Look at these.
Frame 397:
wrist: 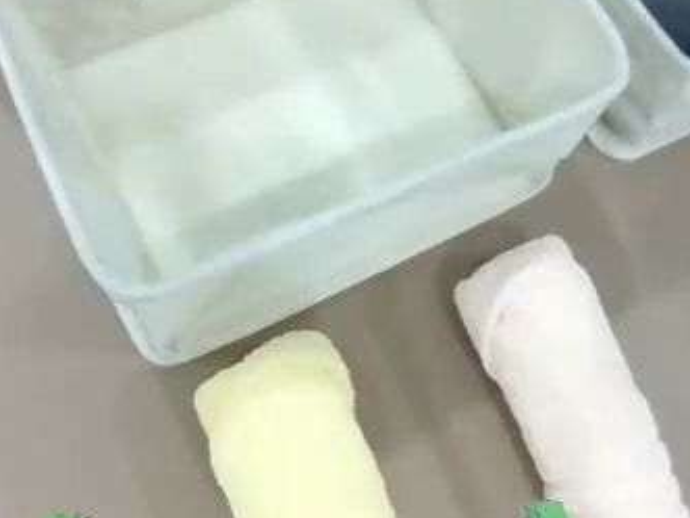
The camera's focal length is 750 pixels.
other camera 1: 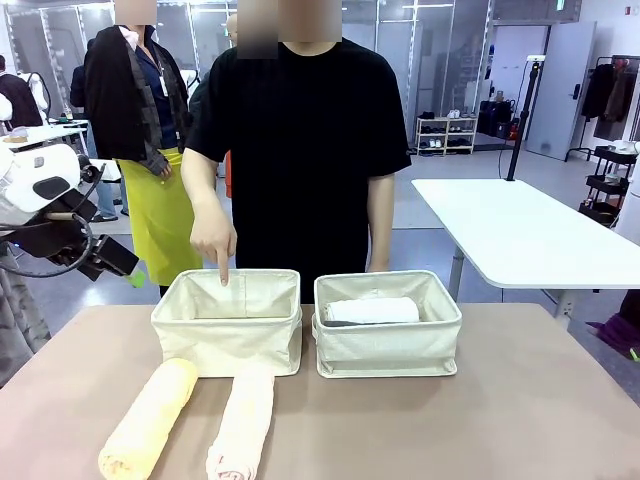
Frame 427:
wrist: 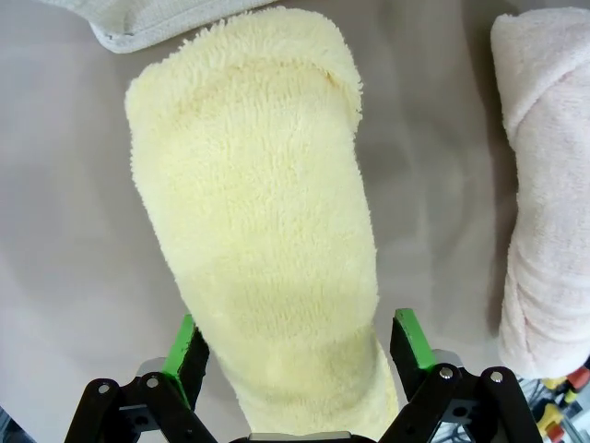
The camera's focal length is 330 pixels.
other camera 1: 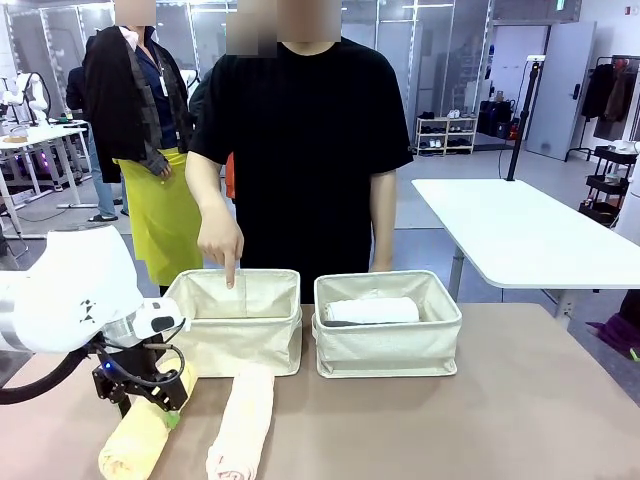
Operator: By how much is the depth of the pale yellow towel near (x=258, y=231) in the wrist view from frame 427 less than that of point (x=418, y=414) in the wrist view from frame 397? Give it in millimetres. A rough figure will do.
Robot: 333 mm
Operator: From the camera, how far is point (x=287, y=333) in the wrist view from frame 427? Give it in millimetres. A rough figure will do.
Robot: 103 mm
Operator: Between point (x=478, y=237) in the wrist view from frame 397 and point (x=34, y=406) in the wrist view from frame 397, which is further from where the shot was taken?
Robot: Point (x=478, y=237) in the wrist view from frame 397
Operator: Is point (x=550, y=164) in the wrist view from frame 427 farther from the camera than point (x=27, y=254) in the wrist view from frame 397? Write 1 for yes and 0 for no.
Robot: 0
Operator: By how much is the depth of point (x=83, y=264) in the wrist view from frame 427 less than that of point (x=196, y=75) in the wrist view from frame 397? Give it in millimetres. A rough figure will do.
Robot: 300 mm
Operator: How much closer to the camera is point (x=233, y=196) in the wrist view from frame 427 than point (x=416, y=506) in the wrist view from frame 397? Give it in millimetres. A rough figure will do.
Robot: 321 mm
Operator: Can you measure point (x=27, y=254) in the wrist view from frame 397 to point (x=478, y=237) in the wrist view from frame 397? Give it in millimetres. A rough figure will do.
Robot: 273 mm
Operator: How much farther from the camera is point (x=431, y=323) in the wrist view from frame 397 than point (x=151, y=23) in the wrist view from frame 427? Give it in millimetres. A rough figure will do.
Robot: 327 mm
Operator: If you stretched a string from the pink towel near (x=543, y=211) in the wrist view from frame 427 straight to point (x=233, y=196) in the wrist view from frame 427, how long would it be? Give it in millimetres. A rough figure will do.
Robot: 133 mm
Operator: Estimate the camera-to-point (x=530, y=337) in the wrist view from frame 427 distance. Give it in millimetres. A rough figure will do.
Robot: 148 mm
